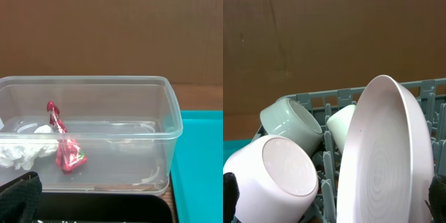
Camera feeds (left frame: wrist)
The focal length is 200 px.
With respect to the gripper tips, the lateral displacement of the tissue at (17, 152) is 170 mm to the left.
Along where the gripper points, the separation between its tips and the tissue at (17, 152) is 158 mm.
